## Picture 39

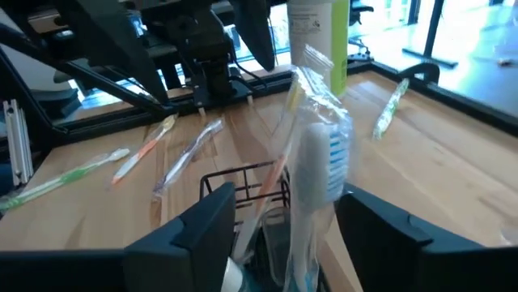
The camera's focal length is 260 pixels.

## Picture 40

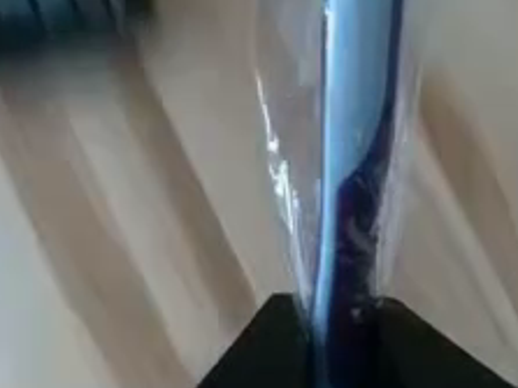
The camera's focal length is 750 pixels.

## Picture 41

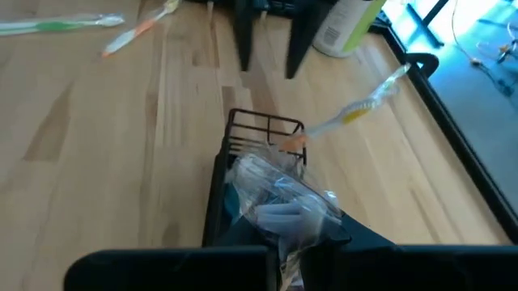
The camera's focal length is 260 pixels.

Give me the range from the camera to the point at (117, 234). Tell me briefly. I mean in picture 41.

It's roughly 25.1 centimeters from the lens.

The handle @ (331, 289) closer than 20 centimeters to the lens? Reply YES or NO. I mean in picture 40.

YES

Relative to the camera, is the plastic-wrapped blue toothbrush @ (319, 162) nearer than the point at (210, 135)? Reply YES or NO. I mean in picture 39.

YES

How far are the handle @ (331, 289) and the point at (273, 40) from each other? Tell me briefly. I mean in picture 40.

approx 21.2 centimeters

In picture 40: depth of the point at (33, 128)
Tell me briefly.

Depth: 33.5 centimeters.

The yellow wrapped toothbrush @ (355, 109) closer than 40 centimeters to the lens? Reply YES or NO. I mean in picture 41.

YES

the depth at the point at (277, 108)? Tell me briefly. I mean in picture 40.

About 28.7 centimeters from the camera.

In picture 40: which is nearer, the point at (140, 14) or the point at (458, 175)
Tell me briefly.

The point at (458, 175), by the look of it.

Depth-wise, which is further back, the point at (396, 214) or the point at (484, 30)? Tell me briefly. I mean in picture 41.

The point at (484, 30) is more distant.

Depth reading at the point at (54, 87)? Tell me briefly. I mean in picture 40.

Around 33.0 centimeters.

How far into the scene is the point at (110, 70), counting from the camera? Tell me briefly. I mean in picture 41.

It's roughly 35.5 centimeters from the lens.

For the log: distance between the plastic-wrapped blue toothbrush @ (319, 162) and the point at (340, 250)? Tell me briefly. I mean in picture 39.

Around 20.2 centimeters.

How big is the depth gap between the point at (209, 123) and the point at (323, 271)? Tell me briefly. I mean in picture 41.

The point at (209, 123) sits 28.9 centimeters further back.

